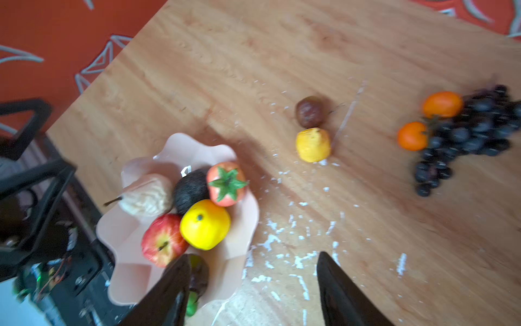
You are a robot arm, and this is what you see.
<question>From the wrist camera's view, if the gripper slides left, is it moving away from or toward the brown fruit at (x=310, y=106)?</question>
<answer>away from</answer>
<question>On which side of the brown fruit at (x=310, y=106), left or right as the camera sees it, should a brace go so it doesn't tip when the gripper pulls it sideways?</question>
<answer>left</answer>
